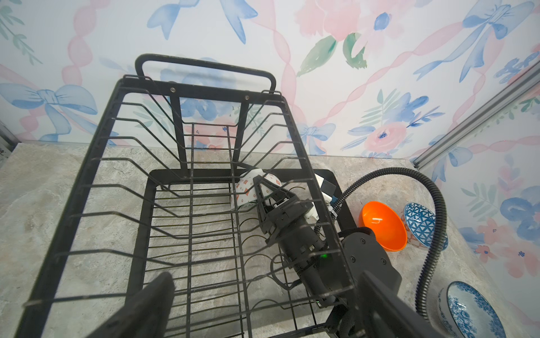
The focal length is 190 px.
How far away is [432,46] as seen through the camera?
0.403 metres

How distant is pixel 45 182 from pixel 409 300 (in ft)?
2.568

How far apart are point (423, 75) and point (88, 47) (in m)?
0.688

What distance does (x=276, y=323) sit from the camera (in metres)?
0.327

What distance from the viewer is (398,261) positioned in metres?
0.463

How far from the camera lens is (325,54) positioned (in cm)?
38.1

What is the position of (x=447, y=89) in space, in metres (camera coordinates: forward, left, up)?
(0.498, -0.479, 0.208)

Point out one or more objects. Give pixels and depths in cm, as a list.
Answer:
- orange bowl (382, 225): 46.8 cm
- orange-and-white bowl (245, 193): 32.7 cm

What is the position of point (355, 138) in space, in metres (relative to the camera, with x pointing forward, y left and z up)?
(0.591, -0.281, 0.103)

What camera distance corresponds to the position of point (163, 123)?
17.23 inches

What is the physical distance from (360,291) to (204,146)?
0.488 metres

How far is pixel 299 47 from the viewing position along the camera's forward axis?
36.2cm

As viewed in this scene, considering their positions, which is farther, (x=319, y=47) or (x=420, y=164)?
(x=420, y=164)

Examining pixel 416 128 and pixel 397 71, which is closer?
pixel 397 71

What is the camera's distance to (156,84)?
0.229m

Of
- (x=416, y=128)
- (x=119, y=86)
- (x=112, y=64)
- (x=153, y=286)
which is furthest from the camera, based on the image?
(x=416, y=128)

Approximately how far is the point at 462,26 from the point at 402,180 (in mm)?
397

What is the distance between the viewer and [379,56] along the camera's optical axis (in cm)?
40.1
